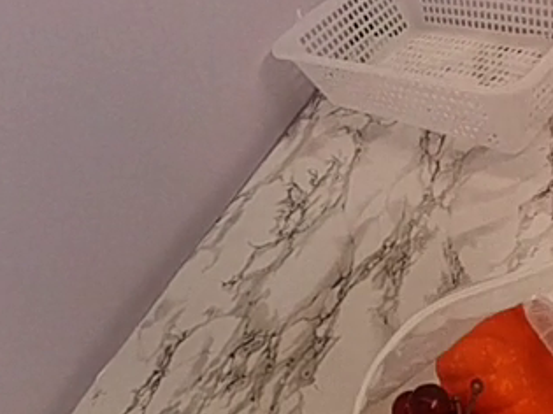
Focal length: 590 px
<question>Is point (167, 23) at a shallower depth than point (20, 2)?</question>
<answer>Nope</answer>
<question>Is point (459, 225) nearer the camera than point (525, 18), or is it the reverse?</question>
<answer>Point (459, 225).</answer>
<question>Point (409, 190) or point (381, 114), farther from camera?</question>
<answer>The farther one is point (381, 114).</answer>
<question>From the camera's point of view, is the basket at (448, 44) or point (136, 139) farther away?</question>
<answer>The basket at (448, 44) is deeper.</answer>
